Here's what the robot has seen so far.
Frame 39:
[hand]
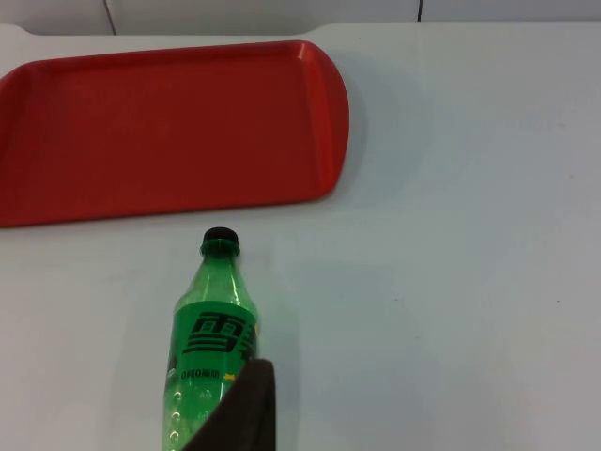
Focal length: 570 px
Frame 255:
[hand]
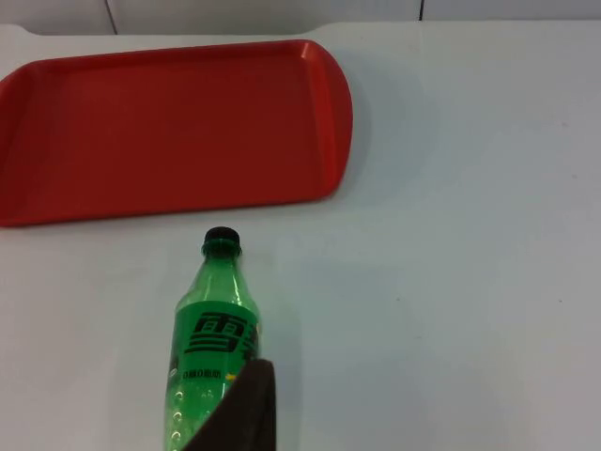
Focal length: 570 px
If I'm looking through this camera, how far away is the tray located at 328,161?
55.4 centimetres
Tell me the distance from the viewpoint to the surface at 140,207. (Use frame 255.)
52.6 centimetres
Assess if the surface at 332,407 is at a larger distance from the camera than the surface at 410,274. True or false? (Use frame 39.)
false
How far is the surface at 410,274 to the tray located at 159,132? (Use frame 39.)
30.6 centimetres
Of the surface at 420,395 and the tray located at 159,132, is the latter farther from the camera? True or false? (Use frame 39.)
true
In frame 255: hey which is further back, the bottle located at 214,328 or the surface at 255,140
the surface at 255,140
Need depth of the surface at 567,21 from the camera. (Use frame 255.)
70.1 centimetres
